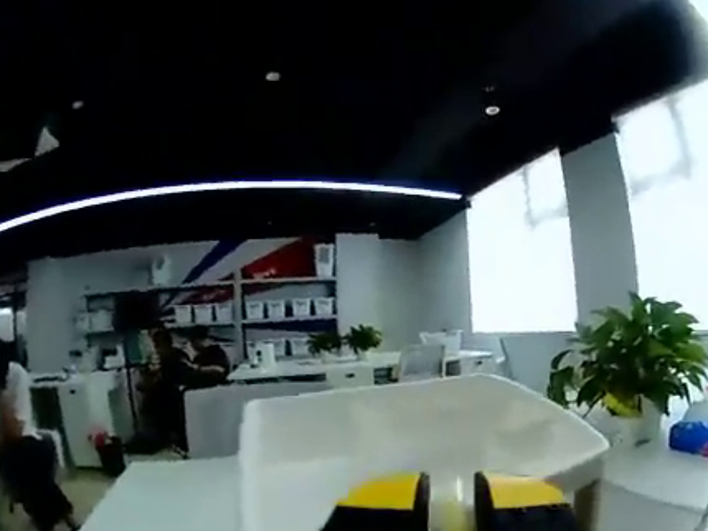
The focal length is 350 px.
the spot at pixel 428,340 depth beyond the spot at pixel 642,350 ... 2.5 metres
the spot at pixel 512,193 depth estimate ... 3.4 metres
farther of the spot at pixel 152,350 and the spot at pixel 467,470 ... The spot at pixel 152,350
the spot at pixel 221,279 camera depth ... 4.9 metres
